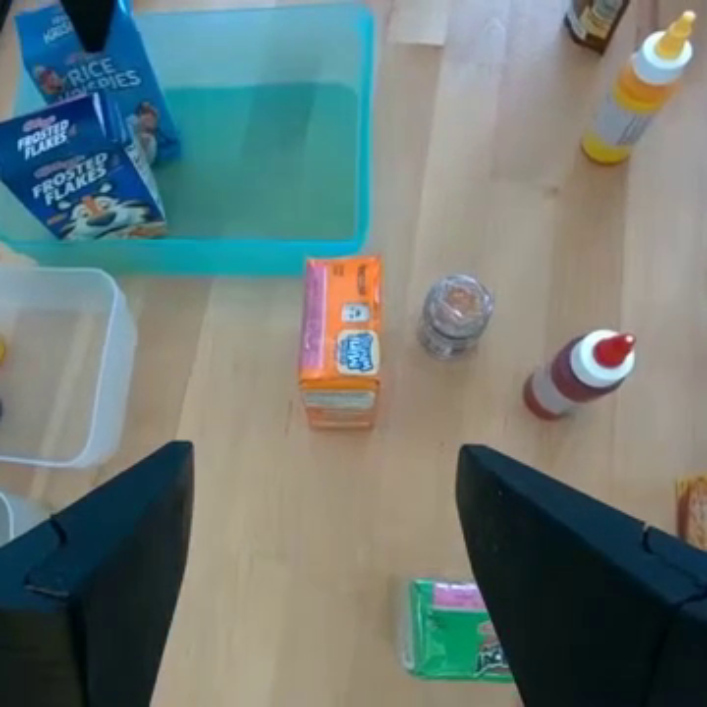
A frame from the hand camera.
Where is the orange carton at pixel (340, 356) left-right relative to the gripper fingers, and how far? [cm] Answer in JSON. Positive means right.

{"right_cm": 2.6}

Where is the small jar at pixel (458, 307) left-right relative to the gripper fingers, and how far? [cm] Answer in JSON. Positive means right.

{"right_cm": 10.4}

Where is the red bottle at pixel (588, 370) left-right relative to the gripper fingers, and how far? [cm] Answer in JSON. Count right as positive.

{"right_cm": 15.5}

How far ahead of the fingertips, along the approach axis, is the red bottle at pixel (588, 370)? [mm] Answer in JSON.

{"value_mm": 207}

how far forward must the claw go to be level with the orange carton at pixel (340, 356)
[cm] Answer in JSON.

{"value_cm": 19.7}

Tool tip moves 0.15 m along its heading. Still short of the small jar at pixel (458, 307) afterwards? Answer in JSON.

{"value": true}

